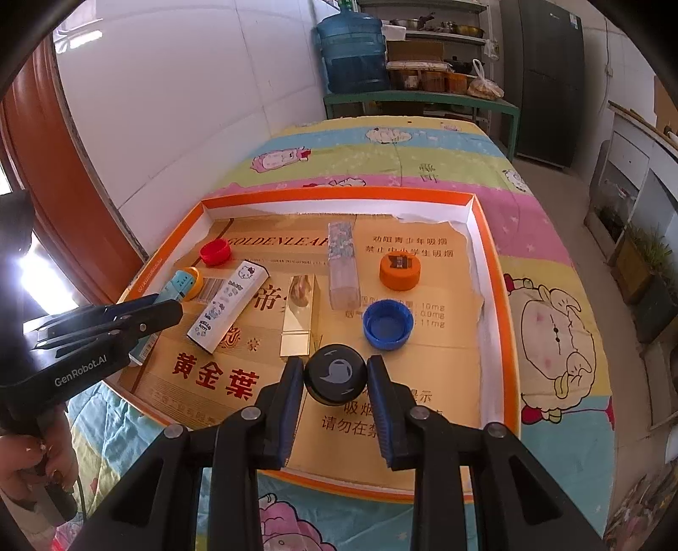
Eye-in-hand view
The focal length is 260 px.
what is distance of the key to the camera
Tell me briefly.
I don't see the key anywhere in the frame.
